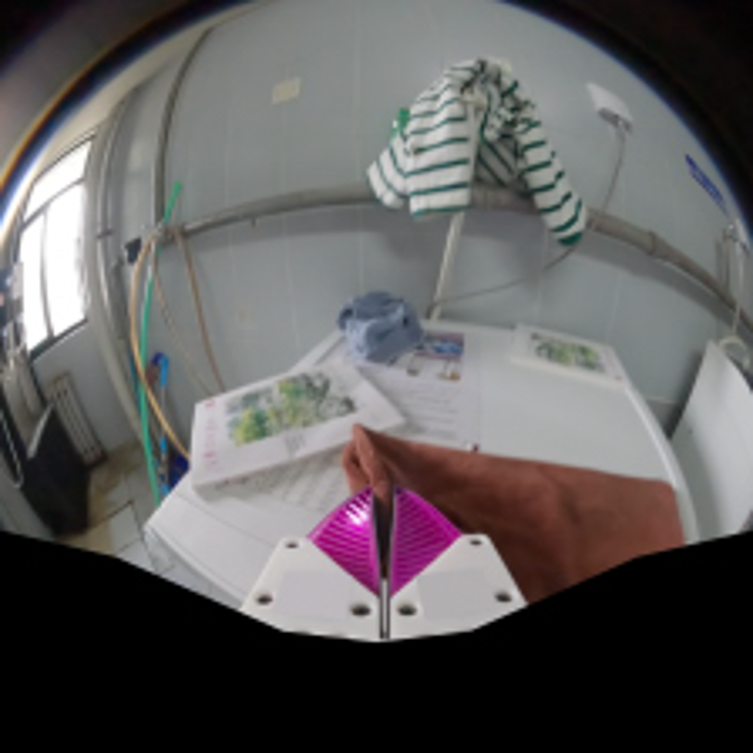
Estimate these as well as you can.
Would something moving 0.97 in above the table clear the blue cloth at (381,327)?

No.

